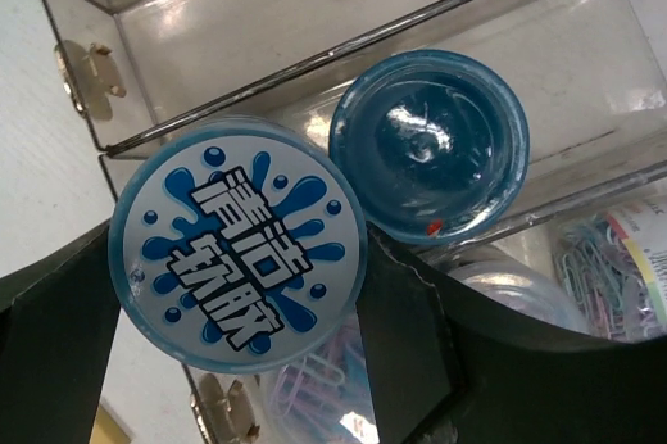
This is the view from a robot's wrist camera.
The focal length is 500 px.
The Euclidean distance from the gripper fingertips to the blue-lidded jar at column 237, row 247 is 3.1 cm.
